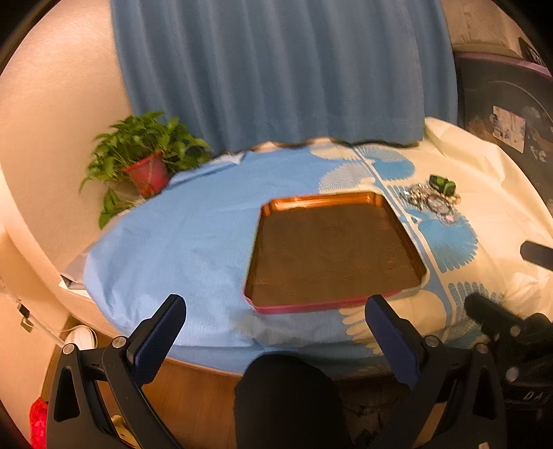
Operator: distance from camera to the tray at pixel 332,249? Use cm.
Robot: About 33.0 cm.
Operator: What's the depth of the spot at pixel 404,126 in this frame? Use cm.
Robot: 56.4 cm or so.
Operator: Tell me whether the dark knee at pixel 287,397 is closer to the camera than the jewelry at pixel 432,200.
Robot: Yes
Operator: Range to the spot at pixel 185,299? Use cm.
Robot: Around 29.7 cm.
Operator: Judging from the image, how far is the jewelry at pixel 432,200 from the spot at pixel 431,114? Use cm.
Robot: Estimated: 48.2 cm.
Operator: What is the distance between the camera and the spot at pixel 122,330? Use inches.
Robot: Approximately 11.7 in.
